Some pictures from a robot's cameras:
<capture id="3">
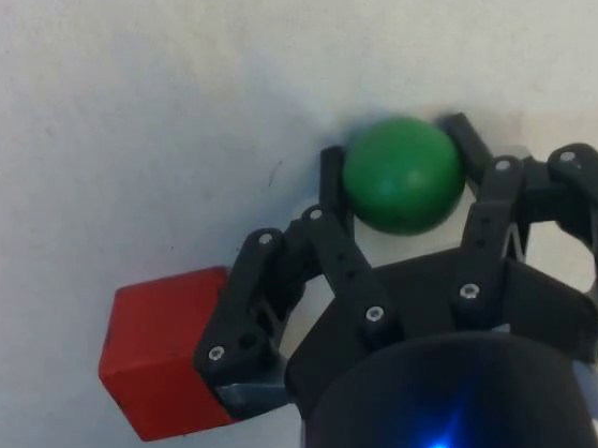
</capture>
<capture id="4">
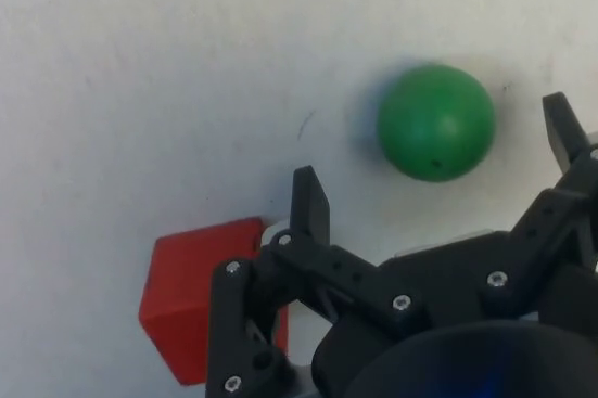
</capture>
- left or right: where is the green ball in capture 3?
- right
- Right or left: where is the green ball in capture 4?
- right
